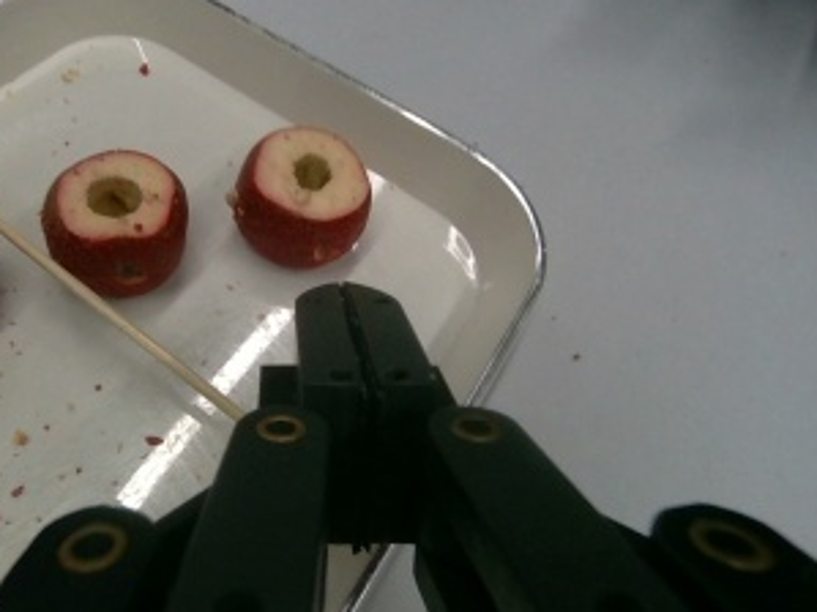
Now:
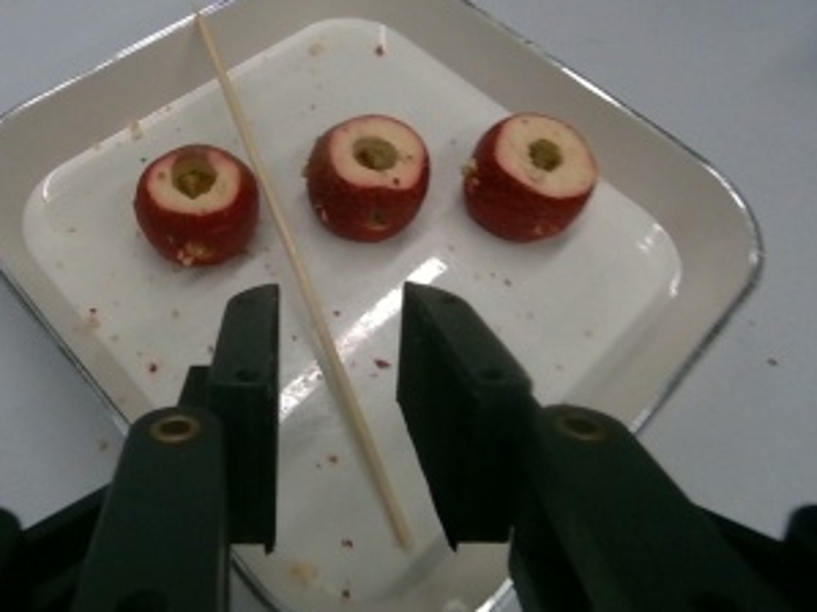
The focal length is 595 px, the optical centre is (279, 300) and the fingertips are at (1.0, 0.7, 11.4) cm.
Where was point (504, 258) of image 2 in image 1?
[290, 289]
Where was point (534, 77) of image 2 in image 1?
[308, 84]
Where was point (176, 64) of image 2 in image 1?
out of view
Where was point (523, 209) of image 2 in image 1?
[294, 236]
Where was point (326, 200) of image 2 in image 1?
[63, 259]
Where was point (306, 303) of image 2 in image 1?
[61, 382]
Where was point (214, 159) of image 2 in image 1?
out of view
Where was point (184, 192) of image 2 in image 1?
out of view
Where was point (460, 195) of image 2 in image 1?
[235, 224]
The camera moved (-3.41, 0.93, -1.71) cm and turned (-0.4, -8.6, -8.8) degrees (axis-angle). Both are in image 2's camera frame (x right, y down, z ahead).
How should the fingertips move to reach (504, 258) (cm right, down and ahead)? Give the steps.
Same point in image 1: (290, 289)
Lens distortion: small
Without the rotation = (290, 289) rotated by (0.4, 8.6, 8.8) degrees = (382, 293)
Shift in x = 382 - 504 = -122 px
Pixels from centre = 382 - 279 = 103 px
Depth = (focal length × move right - pixels from centre × move ahead) / shift = (595 × (-3.41) - 103 × (-1.71)) / (-122) = (-2028.95 - (-176.13)) / (-122) = -1852.82 / (-122) = 15.2 cm
Right of the camera = (x - centre x) × depth / focal length = (504 - 279) × 15.2 / 595 = 5.7 cm
Down from the camera = (y - centre y) × depth / focal length = (258 - 300) × 15.2 / 595 = -1.1 cm
From the fingertips = (right, down, depth) - fingertips = (5.7, -1.1, 15.2) - (1.0, 0.7, 11.4) = (4.7, -1.8, 3.8) cm
Between the fingers? no
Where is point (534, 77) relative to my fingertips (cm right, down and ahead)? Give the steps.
Same point in image 1: (308, 84)
Lens distortion: small
Without the rotation = (308, 84) rotated by (0.4, 8.6, 8.8) degrees = (433, 88)
Shift in x = 433 - 534 = -101 px
Pixels from centre = 433 - 279 = 154 px
Depth = (focal length × move right - pixels from centre × move ahead) / shift = (595 × (-3.41) - 154 × (-1.71)) / (-101) = (-2028.95 - (-263.34)) / (-101) = -1765.61 / (-101) = 17.5 cm
Right of the camera = (x - centre x) × depth / focal length = (534 - 279) × 17.5 / 595 = 7.5 cm
Down from the camera = (y - centre y) × depth / focal length = (77 - 300) × 17.5 / 595 = -6.6 cm
From the fingertips = (right, down, depth) - fingertips = (7.5, -6.6, 17.5) - (1.0, 0.7, 11.4) = (6.5, -7.3, 6.1) cm
Between the fingers? no
